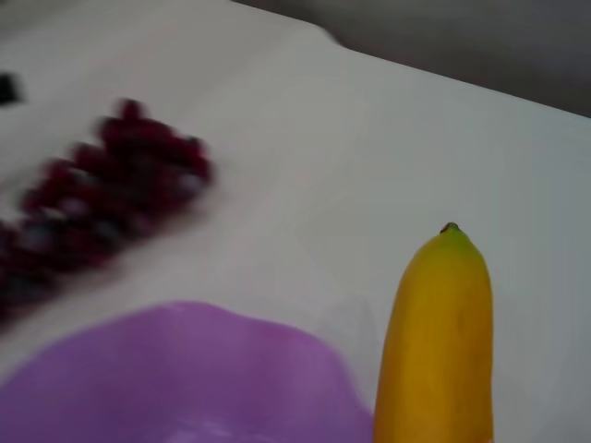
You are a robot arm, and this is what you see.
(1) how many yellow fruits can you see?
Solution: there's one yellow fruit.
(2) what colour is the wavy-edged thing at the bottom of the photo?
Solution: purple
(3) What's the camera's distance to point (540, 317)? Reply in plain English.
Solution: The range from the camera to point (540, 317) is 340 millimetres.
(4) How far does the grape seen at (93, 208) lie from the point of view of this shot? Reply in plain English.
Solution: The range from the camera to the grape seen at (93, 208) is 326 millimetres.
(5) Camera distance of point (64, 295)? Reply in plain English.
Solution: In this image, the depth of point (64, 295) is roughly 370 millimetres.
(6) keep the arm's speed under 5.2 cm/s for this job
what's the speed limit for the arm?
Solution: 5.2 cm/s
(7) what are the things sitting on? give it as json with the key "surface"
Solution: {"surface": "plain white surface"}
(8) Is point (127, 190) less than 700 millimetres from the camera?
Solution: Yes
